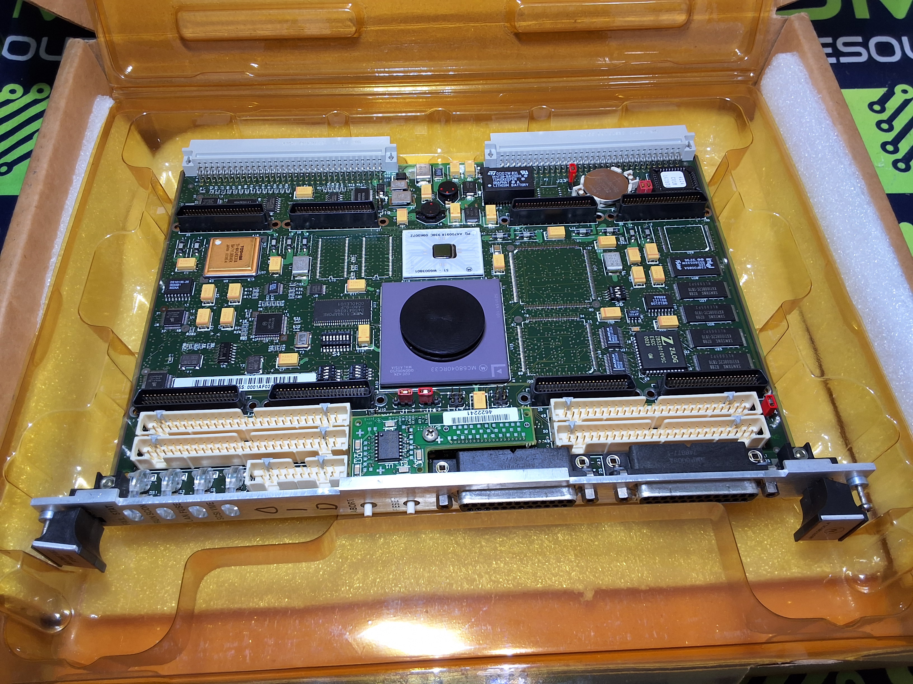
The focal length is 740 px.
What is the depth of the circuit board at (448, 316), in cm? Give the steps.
Endpoints: (138, 376), (767, 376)
True span: about 24.4 cm
Span in the image = 767 - 138 = 629 px
Distance from the camera = focal length * true span / span in the image = 740 * 24.4 / 629 = 28.7 cm
